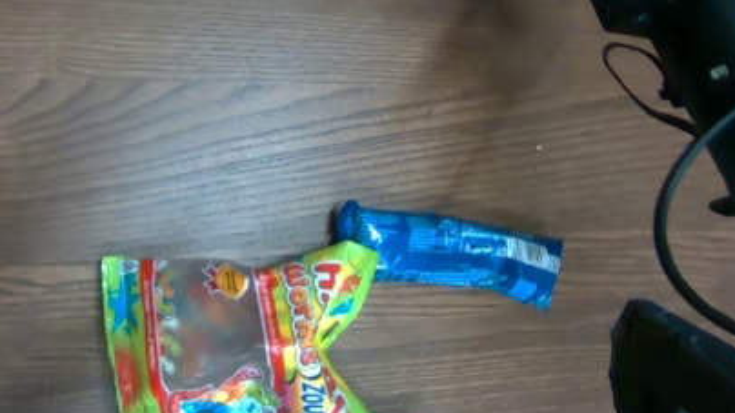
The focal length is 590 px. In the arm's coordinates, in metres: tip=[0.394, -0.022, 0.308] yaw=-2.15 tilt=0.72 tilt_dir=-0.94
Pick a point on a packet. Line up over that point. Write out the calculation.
Packet: pixel (222, 328)
Going straight down, the gripper lands at: (149, 267)
Offset right in the picture ≈ 0.045 m
Offset up in the picture ≈ -0.036 m
Picture right, in the arm's axes = (cos(yaw), sin(yaw)) = (cos(-2.15), sin(-2.15)) = (-0.547, -0.837)
Picture up, in the arm's axes = (-sin(yaw), cos(yaw)) = (0.837, -0.547)
Move = offset right × picture right + offset up × picture up = 0.045 × (-0.547, -0.837) + (-0.036) × (0.837, -0.547) = (-0.055, -0.018) m
Target = tip + move = (0.394, -0.022) + (-0.055, -0.018) = (0.339, -0.040) m
Length of the move = √((-0.055)² + (-0.018)²) = 0.058 m
Lined up to begin with (within 0.02 m)? 0.058 ≥ 0.02, so no
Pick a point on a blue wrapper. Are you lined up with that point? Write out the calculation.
Blue wrapper: pixel (441, 250)
Going straight down, the gripper lands at: (149, 267)
Offset right in the picture ≈ 0.200 m
Offset up in the picture ≈ 0.012 m
Picture right, in the arm's axes = (cos(yaw), sin(yaw)) = (cos(-2.15), sin(-2.15)) = (-0.547, -0.837)
Picture up, in the arm's axes = (-sin(yaw), cos(yaw)) = (0.837, -0.547)
Move = offset right × picture right + offset up × picture up = 0.200 × (-0.547, -0.837) + 0.012 × (0.837, -0.547) = (-0.099, -0.174) m
Target = tip + move = (0.394, -0.022) + (-0.099, -0.174) = (0.295, -0.196) m
Length of the move = √((-0.099)² + (-0.174)²) = 0.200 m
Lined up (within 0.02 m)? 0.200 ≥ 0.02, so no
